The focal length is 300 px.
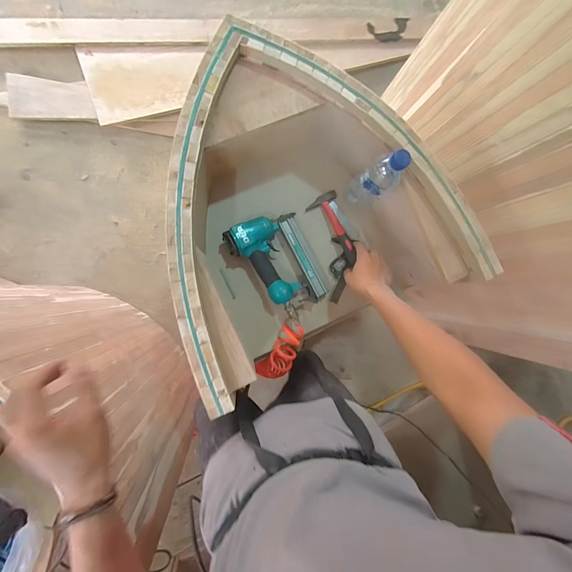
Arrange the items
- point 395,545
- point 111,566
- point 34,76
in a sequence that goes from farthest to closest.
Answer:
point 34,76, point 111,566, point 395,545

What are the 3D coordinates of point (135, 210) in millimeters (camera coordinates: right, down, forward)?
(-687, -342, 1357)

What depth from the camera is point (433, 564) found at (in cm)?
21.0

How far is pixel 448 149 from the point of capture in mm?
751

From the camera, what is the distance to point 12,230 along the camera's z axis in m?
1.266

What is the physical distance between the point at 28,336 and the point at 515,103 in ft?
3.521

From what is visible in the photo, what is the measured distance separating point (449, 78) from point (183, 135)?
0.695m

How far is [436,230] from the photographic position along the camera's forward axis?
1.976 feet

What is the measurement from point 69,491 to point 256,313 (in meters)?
0.450

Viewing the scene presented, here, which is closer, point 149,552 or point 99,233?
point 149,552

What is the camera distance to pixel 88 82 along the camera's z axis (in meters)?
1.282

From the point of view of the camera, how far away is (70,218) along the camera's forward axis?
1.315 m

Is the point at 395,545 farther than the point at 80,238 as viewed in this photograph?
No

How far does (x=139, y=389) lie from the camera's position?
30.09 inches

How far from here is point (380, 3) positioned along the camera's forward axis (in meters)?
1.670

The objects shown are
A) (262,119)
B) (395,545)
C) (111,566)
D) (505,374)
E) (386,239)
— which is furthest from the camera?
(505,374)

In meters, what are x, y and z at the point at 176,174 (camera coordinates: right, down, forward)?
(-0.179, -0.182, 0.489)

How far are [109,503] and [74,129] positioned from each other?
1.555 metres

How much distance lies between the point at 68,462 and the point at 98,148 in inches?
56.56

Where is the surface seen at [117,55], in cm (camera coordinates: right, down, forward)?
(-74.9, -102.3, 132.1)

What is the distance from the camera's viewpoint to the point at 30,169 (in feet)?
4.183

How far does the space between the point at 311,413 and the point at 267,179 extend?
0.523 m

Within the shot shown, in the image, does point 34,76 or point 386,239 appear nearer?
point 386,239
